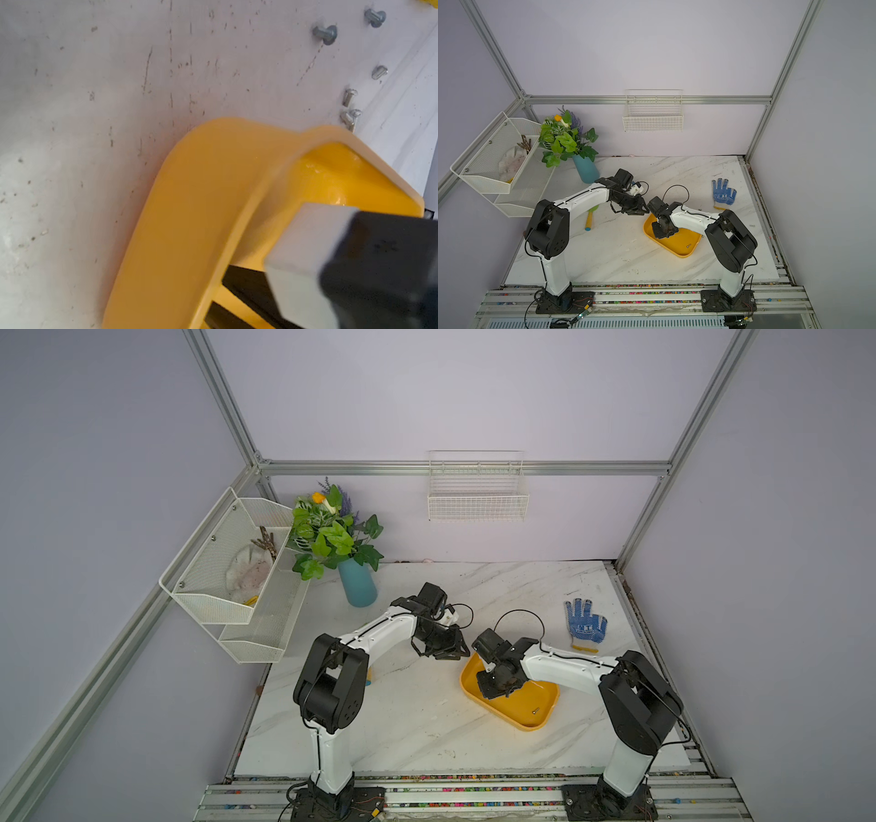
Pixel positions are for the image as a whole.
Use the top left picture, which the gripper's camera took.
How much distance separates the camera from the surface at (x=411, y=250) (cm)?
9.0 centimeters
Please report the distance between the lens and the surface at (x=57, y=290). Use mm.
146 millimeters
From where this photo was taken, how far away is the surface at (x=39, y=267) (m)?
0.138 meters
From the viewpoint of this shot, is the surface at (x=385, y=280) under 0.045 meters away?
no
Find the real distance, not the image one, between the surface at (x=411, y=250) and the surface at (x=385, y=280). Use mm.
11 millimeters
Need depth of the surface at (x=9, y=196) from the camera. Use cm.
12.3 centimeters
